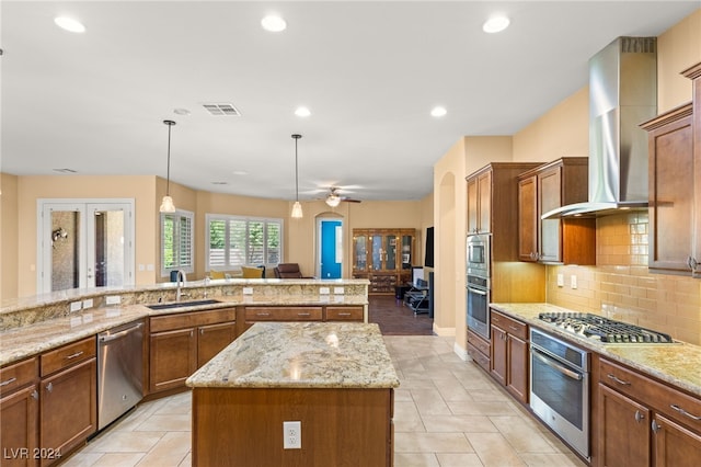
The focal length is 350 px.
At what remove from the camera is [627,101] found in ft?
8.11

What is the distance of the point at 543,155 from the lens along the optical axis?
153 inches

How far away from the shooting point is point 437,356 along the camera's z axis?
4785 millimetres

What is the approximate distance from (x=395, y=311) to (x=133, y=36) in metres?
6.95

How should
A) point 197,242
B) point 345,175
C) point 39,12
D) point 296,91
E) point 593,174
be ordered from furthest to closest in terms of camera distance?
1. point 197,242
2. point 345,175
3. point 296,91
4. point 593,174
5. point 39,12

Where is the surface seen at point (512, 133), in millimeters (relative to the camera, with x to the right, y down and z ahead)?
(2057, -1276, 4488)

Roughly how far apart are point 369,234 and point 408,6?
8436 millimetres

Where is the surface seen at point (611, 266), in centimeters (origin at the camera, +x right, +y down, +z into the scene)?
(211, 27, 285)

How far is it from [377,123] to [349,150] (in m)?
1.21

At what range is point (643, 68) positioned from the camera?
8.07 feet

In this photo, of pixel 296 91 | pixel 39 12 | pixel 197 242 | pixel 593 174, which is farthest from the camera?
pixel 197 242

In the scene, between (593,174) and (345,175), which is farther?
(345,175)

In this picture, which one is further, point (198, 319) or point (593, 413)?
point (198, 319)

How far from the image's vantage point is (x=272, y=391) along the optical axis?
166 centimetres

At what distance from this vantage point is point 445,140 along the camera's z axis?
15.7 feet

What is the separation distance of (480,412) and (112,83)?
14.4 feet

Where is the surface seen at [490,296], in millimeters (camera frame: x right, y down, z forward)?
(1509, 680, 3809)

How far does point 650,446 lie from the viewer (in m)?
1.80

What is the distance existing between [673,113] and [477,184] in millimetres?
2289

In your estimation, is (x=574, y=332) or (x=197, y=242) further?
(x=197, y=242)

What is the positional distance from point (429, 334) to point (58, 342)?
196 inches

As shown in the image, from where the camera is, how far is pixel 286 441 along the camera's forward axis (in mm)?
1647

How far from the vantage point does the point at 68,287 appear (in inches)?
269
